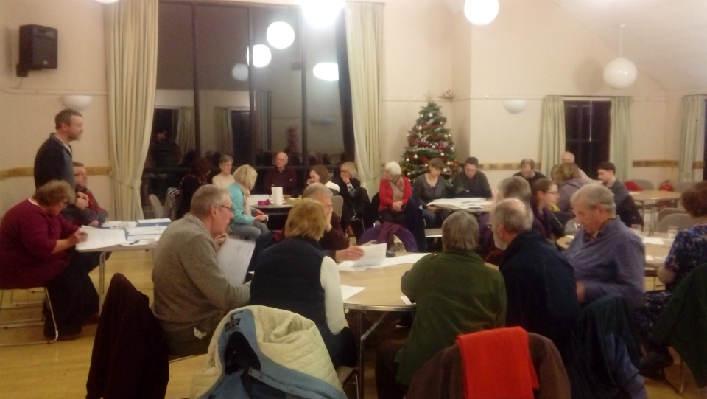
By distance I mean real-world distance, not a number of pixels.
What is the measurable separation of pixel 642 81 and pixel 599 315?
27.6 feet

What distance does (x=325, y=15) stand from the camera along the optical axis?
27.2 feet

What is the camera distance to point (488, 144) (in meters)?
9.23

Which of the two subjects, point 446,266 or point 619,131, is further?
point 619,131

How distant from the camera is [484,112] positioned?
9.16 meters

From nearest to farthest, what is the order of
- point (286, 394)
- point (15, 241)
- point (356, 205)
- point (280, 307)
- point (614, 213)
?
point (286, 394) → point (280, 307) → point (614, 213) → point (15, 241) → point (356, 205)

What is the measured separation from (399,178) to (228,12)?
373cm

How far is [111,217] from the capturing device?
325 inches

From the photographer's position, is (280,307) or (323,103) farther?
(323,103)

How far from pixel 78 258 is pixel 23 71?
3877mm

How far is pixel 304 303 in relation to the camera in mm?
2783

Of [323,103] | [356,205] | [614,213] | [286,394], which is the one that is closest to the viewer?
[286,394]

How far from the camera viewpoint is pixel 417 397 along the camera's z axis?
2.24 metres

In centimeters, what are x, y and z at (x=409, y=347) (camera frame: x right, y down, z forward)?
(25, 65, 262)

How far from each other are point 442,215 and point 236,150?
3.46 metres

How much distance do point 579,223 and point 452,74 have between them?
252 inches

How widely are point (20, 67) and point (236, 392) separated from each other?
22.5 feet

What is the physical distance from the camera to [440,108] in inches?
377

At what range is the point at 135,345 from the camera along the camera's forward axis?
9.21ft

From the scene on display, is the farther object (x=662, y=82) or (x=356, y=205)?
(x=662, y=82)

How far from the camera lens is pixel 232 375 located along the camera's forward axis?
7.77 ft

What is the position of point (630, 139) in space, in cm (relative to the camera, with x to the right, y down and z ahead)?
(452, -99, 969)

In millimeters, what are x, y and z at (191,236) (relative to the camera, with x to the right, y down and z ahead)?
(-831, 188, 3033)
